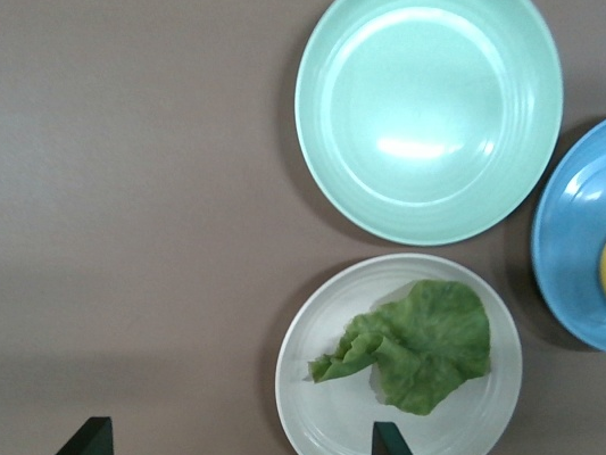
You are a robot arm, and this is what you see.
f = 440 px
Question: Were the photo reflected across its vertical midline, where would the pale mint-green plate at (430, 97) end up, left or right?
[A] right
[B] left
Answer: [B] left

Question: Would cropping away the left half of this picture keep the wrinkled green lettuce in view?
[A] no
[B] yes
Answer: [B] yes

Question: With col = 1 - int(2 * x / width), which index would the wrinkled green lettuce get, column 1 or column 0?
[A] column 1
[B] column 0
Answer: [B] column 0

